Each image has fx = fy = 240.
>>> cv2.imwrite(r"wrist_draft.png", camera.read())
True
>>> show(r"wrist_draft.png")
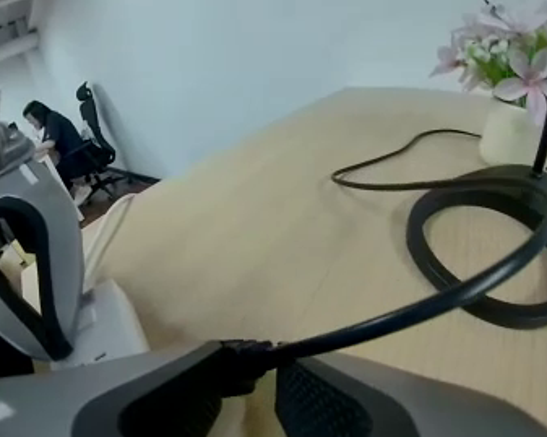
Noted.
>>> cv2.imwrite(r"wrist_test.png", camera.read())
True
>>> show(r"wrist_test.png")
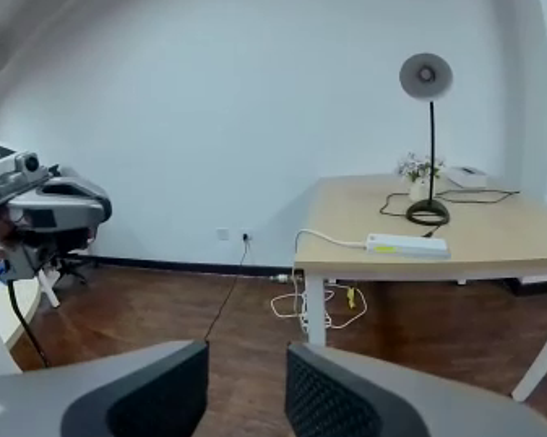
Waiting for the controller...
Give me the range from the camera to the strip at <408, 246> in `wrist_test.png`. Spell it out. Fifty-eight centimetres
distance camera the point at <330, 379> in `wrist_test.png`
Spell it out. Seven centimetres
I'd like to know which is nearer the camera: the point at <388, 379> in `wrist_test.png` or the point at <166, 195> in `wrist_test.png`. The point at <388, 379> in `wrist_test.png`
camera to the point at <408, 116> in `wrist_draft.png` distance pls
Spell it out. Forty-four centimetres
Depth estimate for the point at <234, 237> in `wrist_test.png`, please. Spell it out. One hundred eighty-four centimetres
